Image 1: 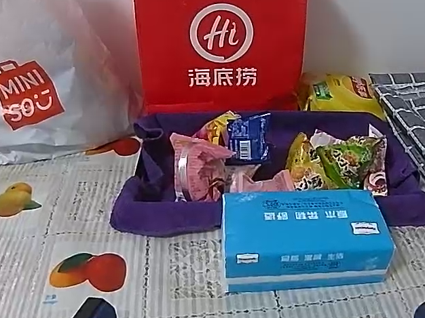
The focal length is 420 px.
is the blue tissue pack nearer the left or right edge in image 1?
right

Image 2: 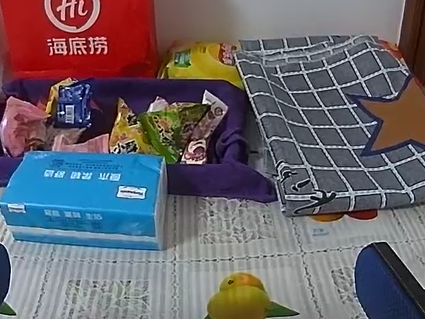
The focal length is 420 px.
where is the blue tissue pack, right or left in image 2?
left

